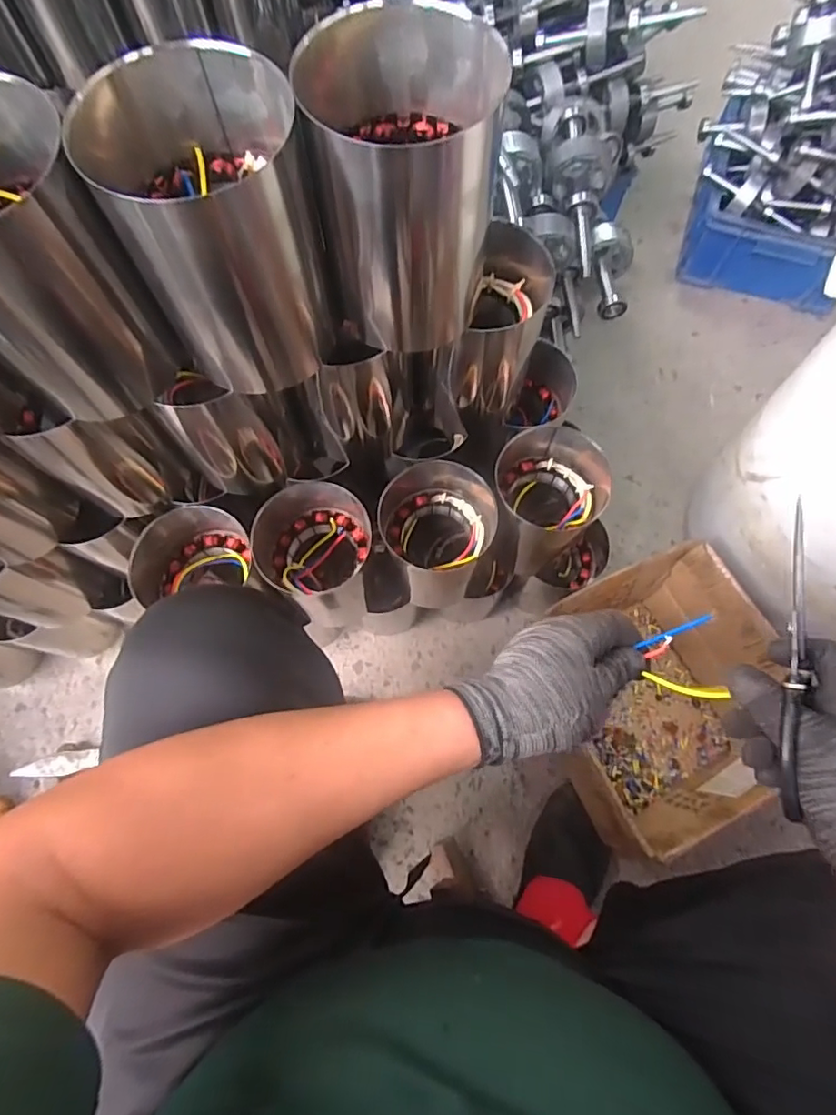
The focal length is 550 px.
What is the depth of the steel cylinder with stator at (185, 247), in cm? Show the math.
Endpoints: (115, 60), (314, 375)
True size ≈ 25.9 cm
Apparent size = √((314 - 115)² + (375 - 60)²) = 373 px
Depth = focal length · true size / apparent size = 550 · 25.9 / 373 = 38.2 cm
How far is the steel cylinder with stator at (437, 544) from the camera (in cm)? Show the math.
Endpoints: (437, 459), (437, 610)
True size ≈ 18.9 cm
Apparent size = 610 - 459 = 151 px
Depth = focal length · true size / apparent size = 550 · 18.9 / 151 = 68.8 cm
